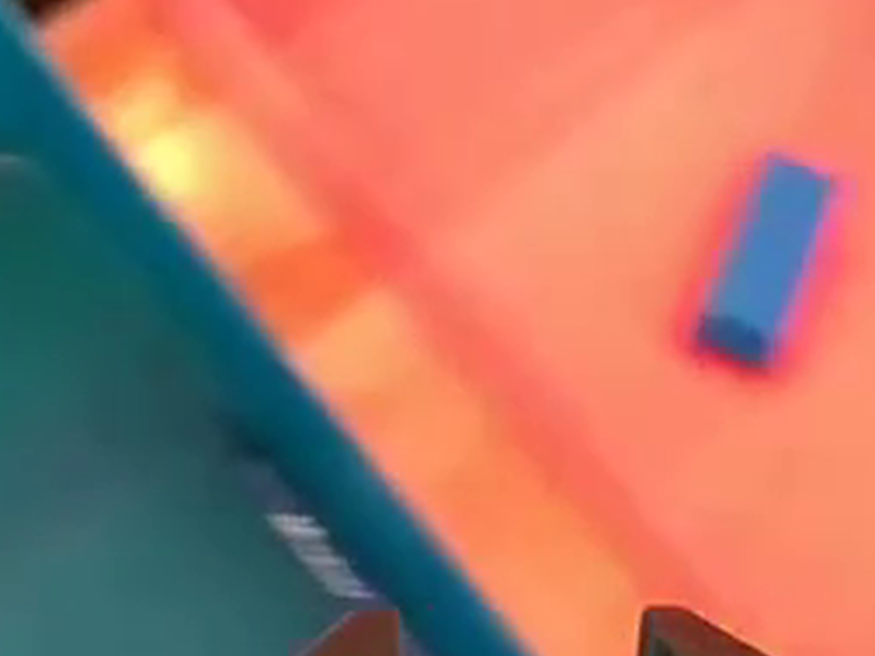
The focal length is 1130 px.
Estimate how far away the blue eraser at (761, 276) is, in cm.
26.7
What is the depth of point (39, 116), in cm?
22.0
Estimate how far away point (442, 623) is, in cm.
22.2
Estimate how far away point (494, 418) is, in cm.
25.3
